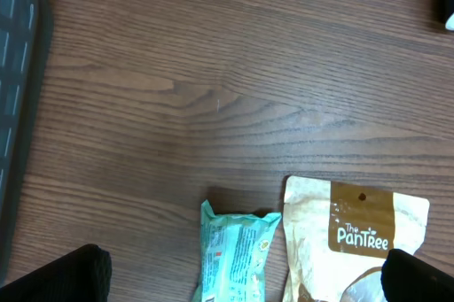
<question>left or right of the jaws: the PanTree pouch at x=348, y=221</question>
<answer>right</answer>
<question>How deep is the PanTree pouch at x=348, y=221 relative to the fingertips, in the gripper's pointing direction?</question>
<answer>approximately 15.0 cm</answer>
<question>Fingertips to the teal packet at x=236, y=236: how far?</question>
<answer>approximately 17.6 cm</answer>
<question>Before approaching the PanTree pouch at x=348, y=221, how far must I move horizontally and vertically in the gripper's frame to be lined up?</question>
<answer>right by 10.0 cm, then down by 10.2 cm</answer>
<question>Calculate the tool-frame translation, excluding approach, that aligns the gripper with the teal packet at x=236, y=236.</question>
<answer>left by 0.7 cm, then down by 10.9 cm</answer>
